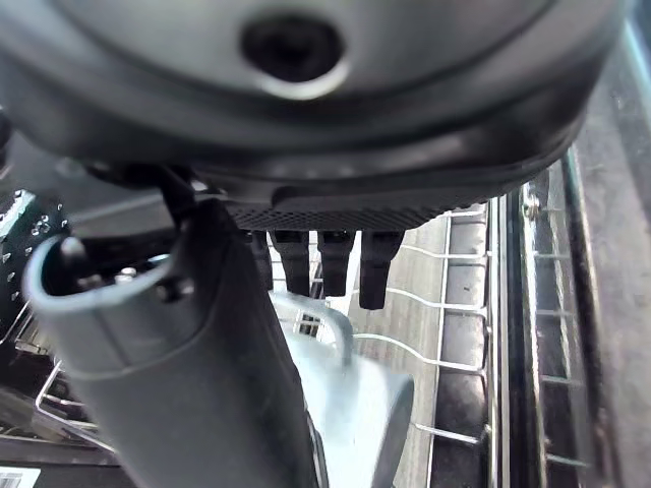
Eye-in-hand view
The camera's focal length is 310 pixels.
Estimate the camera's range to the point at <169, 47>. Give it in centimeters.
4
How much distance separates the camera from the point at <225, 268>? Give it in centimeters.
6
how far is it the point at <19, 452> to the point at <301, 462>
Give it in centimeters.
30
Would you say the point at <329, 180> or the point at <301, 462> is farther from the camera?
point at <301, 462>
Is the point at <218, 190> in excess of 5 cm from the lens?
Yes.
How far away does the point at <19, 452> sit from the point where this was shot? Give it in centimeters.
24
